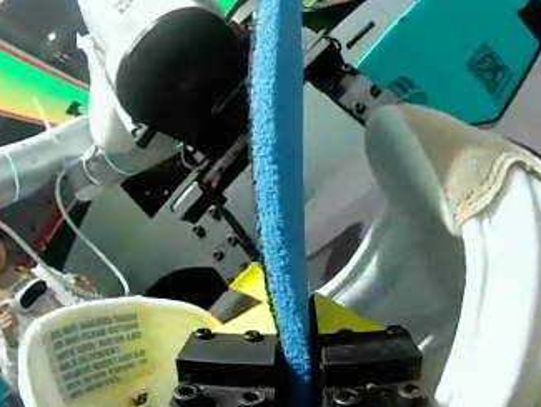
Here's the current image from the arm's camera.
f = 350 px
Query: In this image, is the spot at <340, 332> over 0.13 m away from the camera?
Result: No
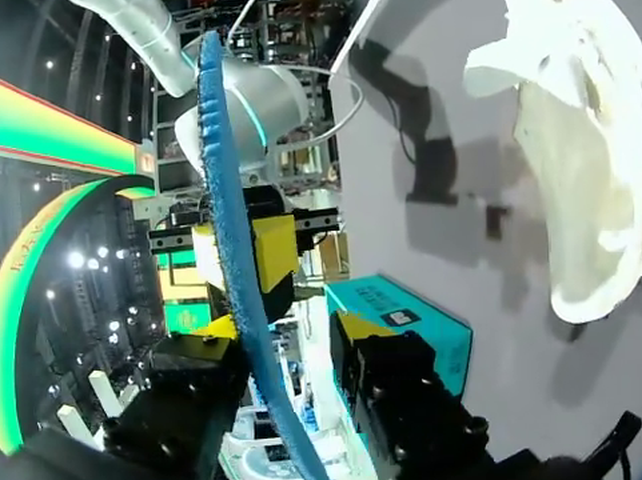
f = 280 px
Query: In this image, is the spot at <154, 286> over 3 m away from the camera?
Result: Yes
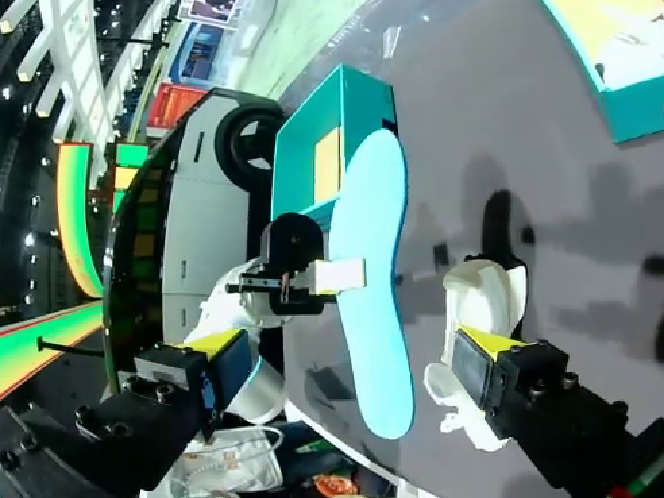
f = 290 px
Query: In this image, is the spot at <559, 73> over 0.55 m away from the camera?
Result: No
